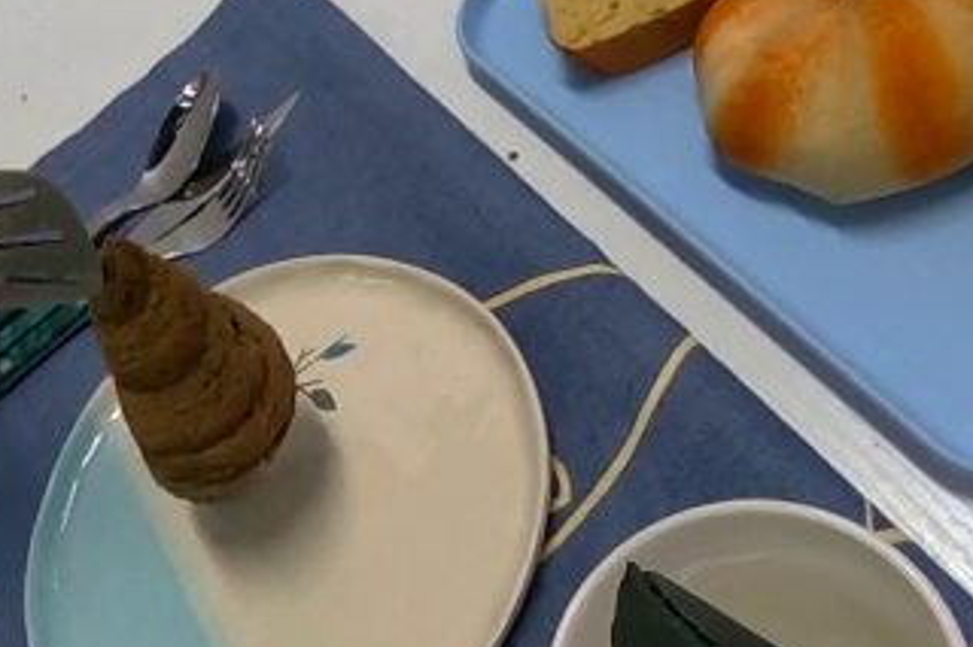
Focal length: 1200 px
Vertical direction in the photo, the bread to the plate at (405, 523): down.
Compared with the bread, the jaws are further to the right in the image.
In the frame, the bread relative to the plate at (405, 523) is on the left.
